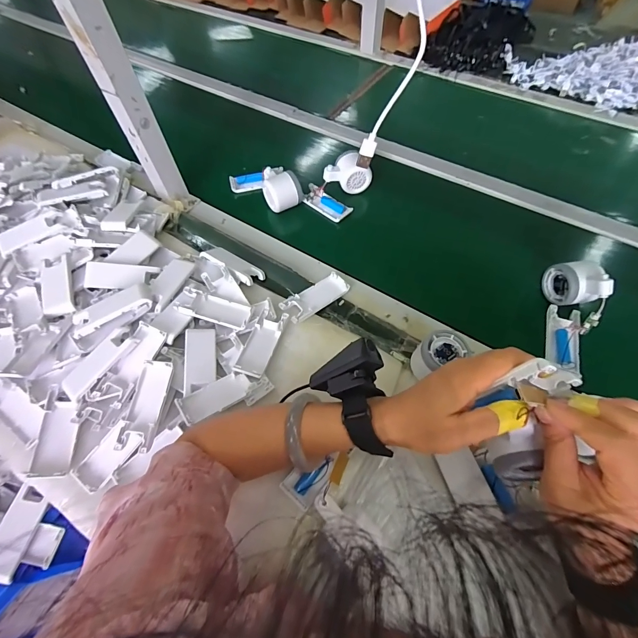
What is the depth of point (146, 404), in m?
0.396
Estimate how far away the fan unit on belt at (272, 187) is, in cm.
62.5
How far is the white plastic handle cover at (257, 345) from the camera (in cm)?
45.2
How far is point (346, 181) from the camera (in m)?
0.589
